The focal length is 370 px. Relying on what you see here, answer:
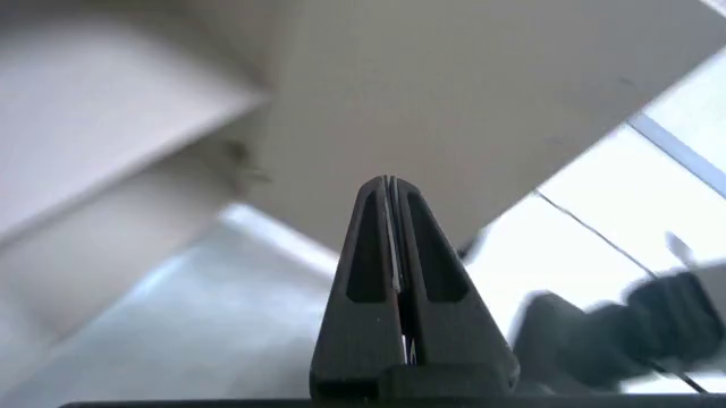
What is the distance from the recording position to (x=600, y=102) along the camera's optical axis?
1.064 feet

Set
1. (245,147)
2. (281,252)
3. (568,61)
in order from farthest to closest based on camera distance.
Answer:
1. (281,252)
2. (245,147)
3. (568,61)

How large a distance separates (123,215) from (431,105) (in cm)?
51.7

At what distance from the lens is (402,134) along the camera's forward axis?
1.425ft

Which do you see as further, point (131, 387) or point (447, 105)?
point (131, 387)

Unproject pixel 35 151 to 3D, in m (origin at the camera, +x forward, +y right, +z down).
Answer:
(0.341, -0.301, -0.052)

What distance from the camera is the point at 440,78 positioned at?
37.1cm

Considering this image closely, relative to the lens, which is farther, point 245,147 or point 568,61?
point 245,147

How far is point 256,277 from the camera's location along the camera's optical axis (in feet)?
2.492

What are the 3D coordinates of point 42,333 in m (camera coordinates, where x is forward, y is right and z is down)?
(0.481, -0.417, 0.165)

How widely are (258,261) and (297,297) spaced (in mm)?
113

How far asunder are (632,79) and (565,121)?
0.060 m

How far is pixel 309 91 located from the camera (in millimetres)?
447

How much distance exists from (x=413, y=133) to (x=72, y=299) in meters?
0.518

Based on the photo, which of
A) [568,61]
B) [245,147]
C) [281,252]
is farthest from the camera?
[281,252]

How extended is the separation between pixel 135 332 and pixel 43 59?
43.7cm

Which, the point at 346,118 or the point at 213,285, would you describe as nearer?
the point at 346,118

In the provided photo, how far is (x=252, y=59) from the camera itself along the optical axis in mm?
456

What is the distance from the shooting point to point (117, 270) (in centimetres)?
55.6

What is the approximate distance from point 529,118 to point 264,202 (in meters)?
0.444

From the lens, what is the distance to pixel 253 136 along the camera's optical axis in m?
0.546

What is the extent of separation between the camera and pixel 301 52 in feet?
1.369

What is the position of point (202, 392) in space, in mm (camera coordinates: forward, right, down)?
(617, -266, 310)
